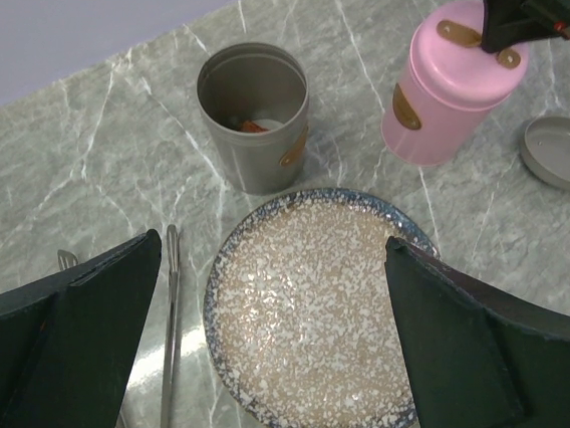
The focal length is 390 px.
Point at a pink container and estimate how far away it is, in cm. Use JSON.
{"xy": [451, 85], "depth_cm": 35.4}
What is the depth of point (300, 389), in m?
0.41
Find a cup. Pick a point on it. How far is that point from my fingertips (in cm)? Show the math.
Where the fingertips would meet: pixel (272, 243), depth ≈ 14.9 cm
Cup: pixel (252, 82), depth ≈ 43.2 cm
Ahead = object depth − fingertip depth = 43.2 − 14.9 = 28.3 cm
Right of the fingertips ≈ -3.3 cm
Down from the fingertips ≈ -14.2 cm
Total distance = √(ahead² + right² + down²) = √(28.3² + (-3.3)² + (-14.2)²) = 31.8 cm
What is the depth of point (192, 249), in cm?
46.8
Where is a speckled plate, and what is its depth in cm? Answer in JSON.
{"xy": [301, 327], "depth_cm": 42.9}
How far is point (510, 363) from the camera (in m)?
0.07
